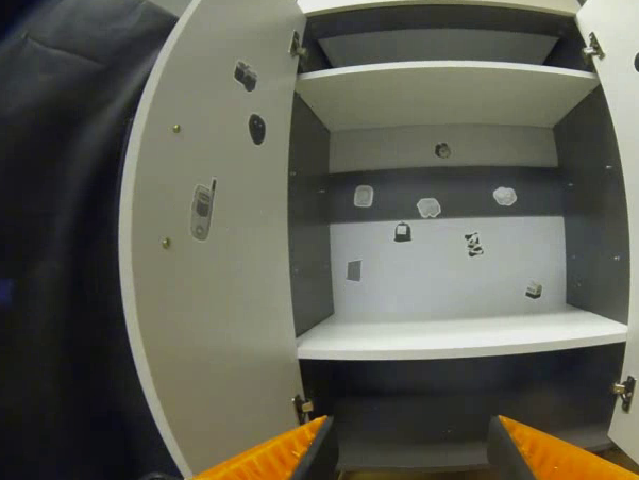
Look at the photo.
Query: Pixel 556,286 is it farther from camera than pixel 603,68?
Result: yes
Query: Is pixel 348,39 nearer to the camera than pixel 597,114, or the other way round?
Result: It looks like pixel 597,114 is nearer.
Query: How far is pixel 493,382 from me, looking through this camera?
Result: 54.9 cm, roughly.
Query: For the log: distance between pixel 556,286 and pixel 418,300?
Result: 29.4 cm
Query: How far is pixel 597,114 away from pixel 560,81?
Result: About 8.7 cm, straight-line.
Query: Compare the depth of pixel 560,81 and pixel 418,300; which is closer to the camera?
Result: Pixel 560,81 is closest.
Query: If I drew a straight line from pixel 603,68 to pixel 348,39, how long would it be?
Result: roughly 47.8 cm
